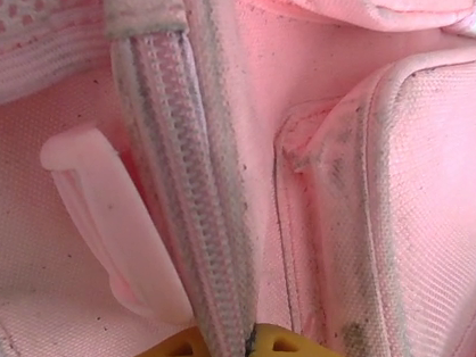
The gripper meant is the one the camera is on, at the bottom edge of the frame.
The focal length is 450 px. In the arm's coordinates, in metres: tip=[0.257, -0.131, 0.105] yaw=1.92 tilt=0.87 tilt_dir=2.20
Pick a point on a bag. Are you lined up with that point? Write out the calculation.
Bag: at (363, 164)
Going straight down, the gripper lands at: (102, 279)
Error right in the image ≈ 0.065 m
Error up in the image ≈ 0.029 m
Image right, in the arm's axes = (cos(yaw), sin(yaw)) = (cos(1.92), sin(1.92)) = (-0.342, 0.940)
Image up, in the arm's axes = (-sin(yaw), cos(yaw)) = (-0.940, -0.342)
Move = error right * image right + error up * image up = 0.065 * (-0.342, 0.940) + 0.029 * (-0.940, -0.342) = (-0.049, 0.051) m
Goal = tip + move = (0.257, -0.131) + (-0.049, 0.051) = (0.208, -0.080) m
Distance to move = sqrt((-0.049)^2 + 0.051^2) = 0.071 m
Lined up (within 0.02 m)? 0.071 >= 0.02, so no
